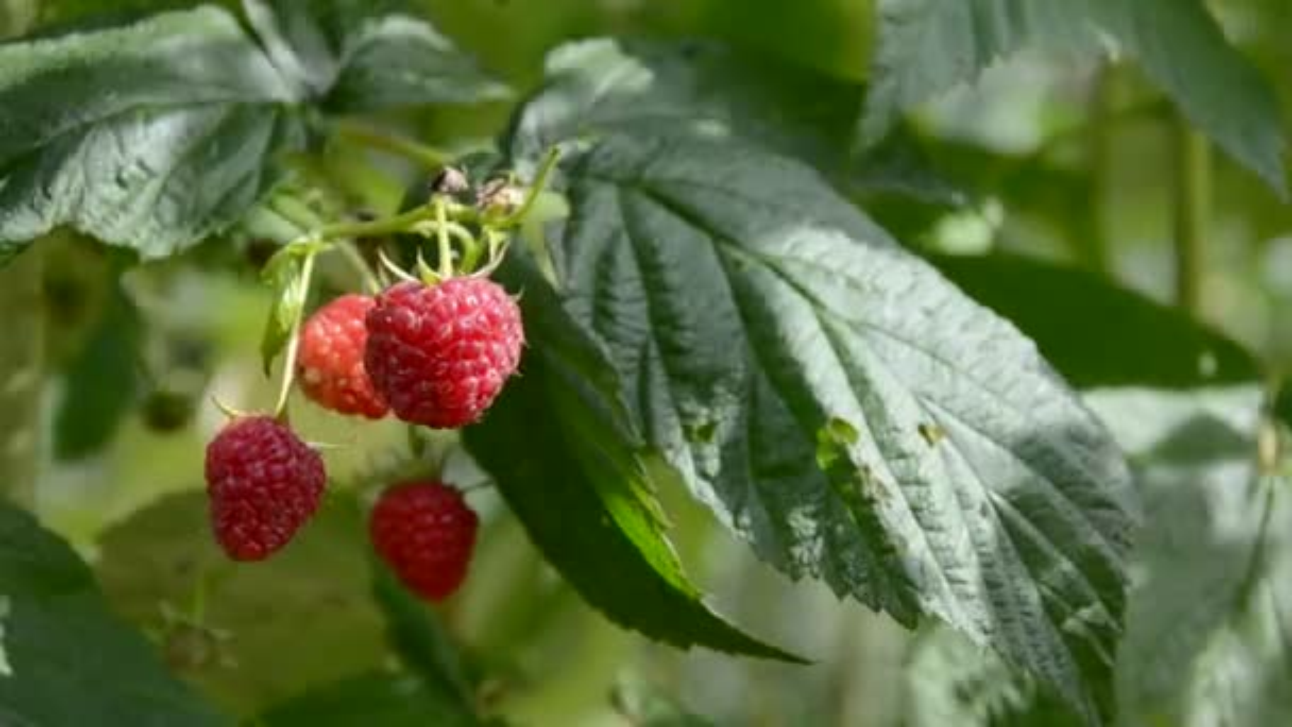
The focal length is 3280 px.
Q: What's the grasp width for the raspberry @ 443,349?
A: Roughly 17 mm
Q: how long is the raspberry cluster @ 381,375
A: Roughly 59 mm
